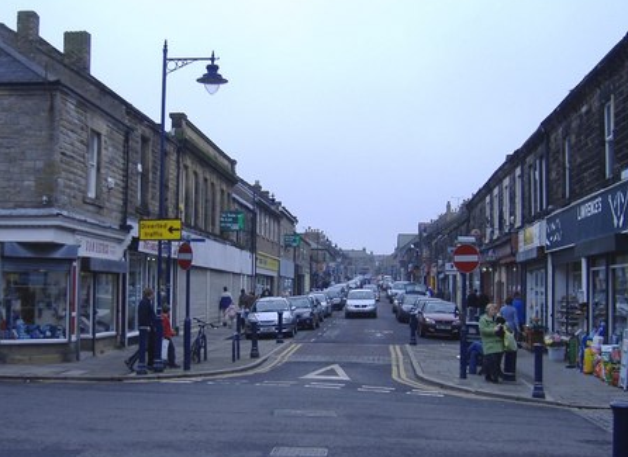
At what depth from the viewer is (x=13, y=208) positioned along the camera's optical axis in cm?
1956

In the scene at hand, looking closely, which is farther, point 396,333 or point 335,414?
point 396,333

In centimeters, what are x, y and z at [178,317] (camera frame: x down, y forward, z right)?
(349, 3094, -534)

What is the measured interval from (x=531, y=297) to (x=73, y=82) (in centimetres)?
1741

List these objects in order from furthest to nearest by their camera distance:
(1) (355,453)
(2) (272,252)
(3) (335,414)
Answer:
(2) (272,252) > (3) (335,414) > (1) (355,453)

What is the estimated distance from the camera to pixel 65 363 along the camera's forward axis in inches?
785

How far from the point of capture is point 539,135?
2621 centimetres

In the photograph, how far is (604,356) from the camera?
17868 millimetres

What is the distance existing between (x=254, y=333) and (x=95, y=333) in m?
4.43

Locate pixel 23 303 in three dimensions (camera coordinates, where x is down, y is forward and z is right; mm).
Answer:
(1885, 19875, -7332)

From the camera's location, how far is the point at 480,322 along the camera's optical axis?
17400 mm

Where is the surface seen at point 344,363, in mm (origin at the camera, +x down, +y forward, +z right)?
(3665, 21296, 820)

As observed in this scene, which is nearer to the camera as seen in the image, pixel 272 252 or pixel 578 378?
pixel 578 378

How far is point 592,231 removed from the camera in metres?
19.6

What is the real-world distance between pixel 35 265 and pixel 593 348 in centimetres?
1386

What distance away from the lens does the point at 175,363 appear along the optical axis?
1971cm

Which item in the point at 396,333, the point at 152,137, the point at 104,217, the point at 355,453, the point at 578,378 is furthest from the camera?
the point at 396,333

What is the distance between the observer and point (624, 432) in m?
6.94

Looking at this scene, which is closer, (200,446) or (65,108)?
(200,446)

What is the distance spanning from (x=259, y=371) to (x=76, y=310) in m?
5.20

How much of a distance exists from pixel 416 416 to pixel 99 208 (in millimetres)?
13241

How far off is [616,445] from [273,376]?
11929 mm

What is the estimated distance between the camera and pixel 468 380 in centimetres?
1759
